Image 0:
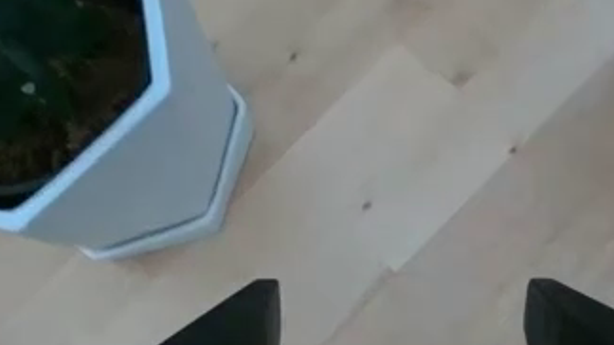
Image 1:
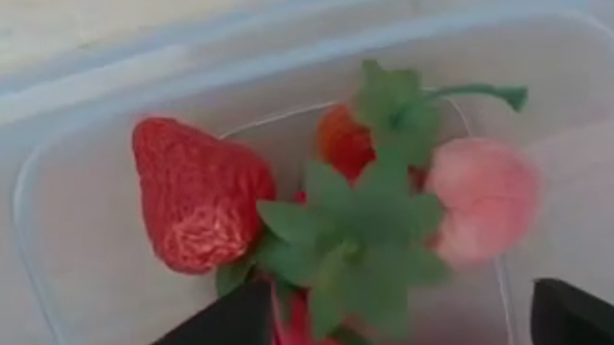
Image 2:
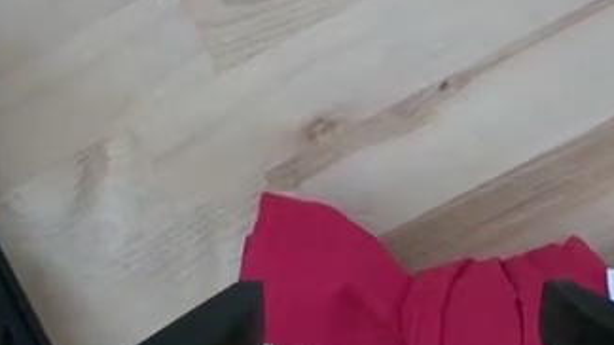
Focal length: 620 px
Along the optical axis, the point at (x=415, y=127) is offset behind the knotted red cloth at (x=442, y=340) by 5 centimetres.
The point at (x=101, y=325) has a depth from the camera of 29 centimetres.
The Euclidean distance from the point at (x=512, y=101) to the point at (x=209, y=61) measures 13 centimetres.
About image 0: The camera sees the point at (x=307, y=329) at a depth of 32 centimetres.
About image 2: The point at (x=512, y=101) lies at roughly 26 centimetres from the camera.
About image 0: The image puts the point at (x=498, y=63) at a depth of 34 centimetres.
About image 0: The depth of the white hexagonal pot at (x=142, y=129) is 23 centimetres.
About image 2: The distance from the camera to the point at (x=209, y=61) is 28 centimetres.
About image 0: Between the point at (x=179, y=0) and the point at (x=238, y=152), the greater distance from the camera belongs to the point at (x=238, y=152).
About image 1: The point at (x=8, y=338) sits 17 centimetres from the camera.
